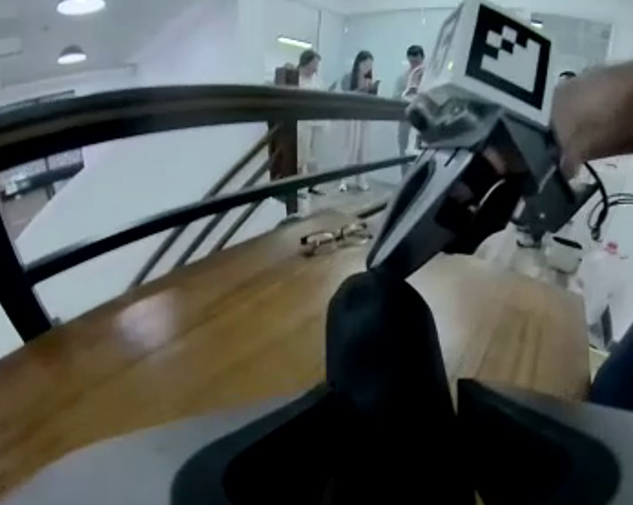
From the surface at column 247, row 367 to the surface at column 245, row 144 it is 223 cm.
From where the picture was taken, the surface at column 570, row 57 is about 173 cm away.
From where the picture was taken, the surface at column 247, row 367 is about 28 cm away.
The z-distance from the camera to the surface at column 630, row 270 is 85 cm.
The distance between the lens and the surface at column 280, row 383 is 27 cm.
